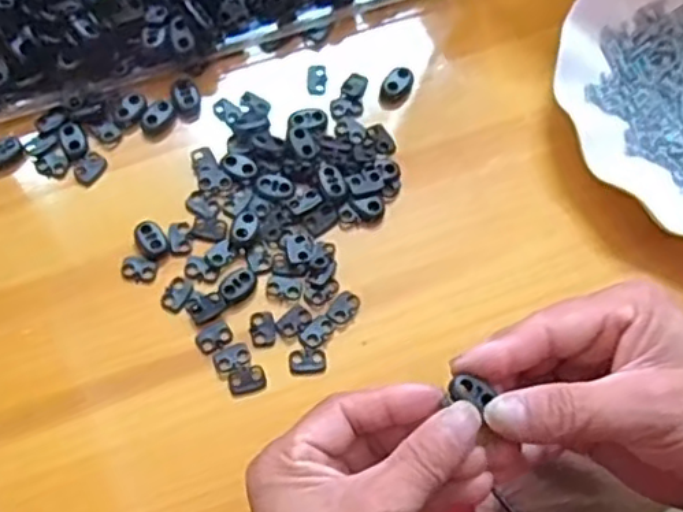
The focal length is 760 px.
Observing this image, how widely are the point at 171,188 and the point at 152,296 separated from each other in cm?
6.2

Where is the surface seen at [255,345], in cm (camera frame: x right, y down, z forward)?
(-4.4, 4.5, 37.8)

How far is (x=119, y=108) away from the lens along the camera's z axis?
42.7 centimetres

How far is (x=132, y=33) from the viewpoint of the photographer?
0.42 meters

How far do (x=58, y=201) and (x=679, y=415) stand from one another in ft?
1.02

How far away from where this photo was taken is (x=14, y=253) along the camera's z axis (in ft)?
1.28

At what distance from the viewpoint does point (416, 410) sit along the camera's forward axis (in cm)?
31.7

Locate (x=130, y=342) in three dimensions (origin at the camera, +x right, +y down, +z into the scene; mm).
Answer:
(-107, 44, 376)

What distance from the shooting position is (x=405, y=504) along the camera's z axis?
11.19 inches

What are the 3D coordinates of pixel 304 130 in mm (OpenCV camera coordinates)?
(-22, -64, 423)

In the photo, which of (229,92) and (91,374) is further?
(229,92)

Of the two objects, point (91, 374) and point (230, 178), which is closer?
point (91, 374)

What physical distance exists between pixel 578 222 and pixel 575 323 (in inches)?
4.50

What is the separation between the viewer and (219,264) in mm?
395

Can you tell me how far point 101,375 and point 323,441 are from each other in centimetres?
12.8

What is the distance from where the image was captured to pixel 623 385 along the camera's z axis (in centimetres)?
30.5

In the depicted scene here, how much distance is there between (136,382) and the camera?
1.210 feet

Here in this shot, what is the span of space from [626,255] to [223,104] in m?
0.23

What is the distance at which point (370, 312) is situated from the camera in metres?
0.39

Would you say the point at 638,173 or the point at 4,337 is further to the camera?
the point at 638,173

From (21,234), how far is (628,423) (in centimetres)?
30.4
